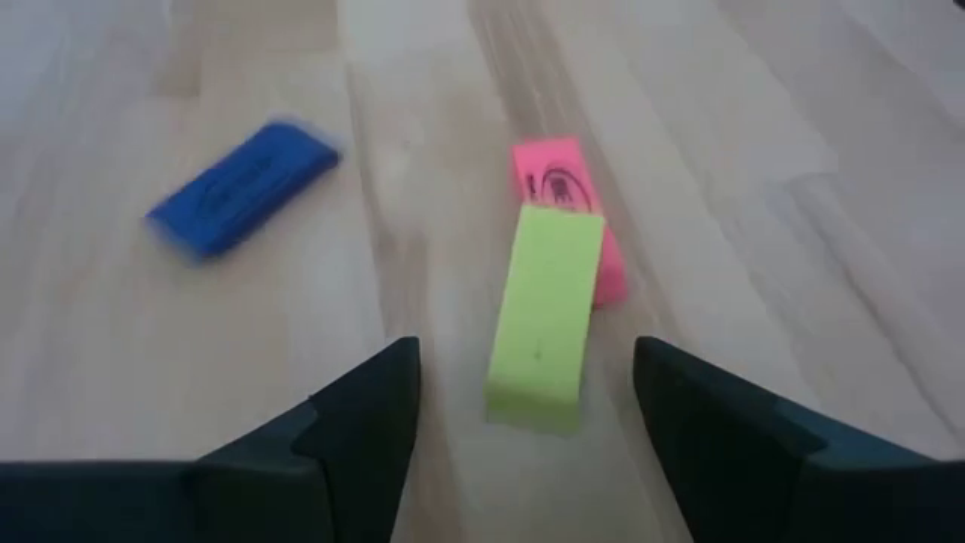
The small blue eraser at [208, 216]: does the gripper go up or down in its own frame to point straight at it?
Up.
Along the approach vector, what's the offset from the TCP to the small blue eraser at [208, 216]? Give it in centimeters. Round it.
3 cm.
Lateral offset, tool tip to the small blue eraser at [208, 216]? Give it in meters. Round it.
0.08 m left.
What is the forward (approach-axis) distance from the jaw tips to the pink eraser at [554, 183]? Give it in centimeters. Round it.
3 cm.
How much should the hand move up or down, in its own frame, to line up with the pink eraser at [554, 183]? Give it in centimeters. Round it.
3 cm up.
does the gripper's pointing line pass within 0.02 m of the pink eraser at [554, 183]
Nope.
